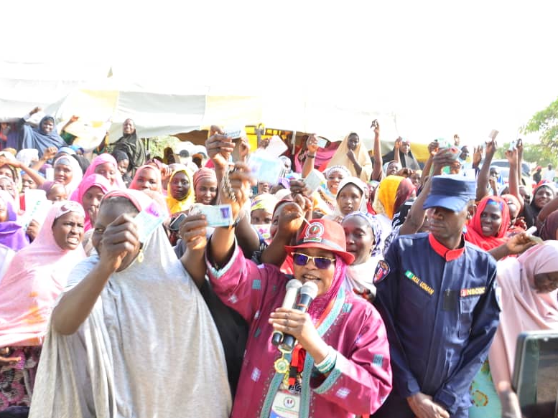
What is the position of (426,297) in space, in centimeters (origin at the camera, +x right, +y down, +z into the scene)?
(75, 45, 292)

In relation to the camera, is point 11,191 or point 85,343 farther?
point 11,191

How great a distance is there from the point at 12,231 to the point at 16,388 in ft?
3.74

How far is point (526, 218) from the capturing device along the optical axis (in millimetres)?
6943

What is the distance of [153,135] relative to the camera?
13514 millimetres

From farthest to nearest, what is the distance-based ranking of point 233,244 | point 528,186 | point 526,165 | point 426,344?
point 526,165 → point 528,186 → point 426,344 → point 233,244

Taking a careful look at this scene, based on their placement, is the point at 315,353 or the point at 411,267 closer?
the point at 315,353

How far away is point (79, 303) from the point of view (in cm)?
213

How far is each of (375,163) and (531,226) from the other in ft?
8.27

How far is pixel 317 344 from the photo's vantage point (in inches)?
88.5

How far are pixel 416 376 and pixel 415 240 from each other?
2.34ft

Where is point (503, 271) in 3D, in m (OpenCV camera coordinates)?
(1.50, 0.42, 3.85)

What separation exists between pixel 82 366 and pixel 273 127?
12095 mm

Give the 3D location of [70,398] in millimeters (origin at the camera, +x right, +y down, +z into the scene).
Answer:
(-853, 777, 2297)

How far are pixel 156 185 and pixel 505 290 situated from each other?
335cm

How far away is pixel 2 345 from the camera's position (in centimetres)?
340

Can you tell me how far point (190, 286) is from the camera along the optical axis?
2425 millimetres

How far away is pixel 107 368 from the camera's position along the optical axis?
230 cm

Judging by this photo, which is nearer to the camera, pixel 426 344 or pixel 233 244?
pixel 233 244

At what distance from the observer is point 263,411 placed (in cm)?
242

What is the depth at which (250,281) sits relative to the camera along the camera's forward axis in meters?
2.52

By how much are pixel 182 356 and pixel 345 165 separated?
820 centimetres

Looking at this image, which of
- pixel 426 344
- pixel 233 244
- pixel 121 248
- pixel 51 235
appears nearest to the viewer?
pixel 121 248
